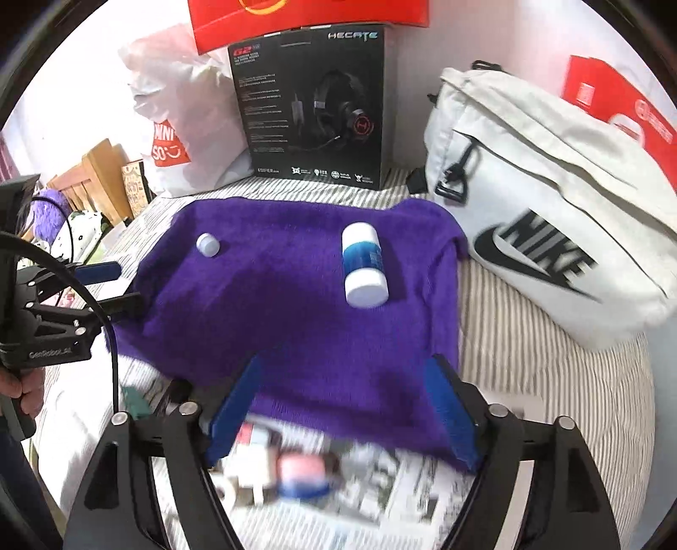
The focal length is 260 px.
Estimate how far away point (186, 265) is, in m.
0.275
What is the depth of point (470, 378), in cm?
19.0
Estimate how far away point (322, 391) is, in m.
0.189
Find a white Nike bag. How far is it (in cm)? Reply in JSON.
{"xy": [534, 182], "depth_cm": 16.7}
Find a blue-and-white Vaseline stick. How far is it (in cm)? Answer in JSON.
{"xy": [363, 262], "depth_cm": 22.0}
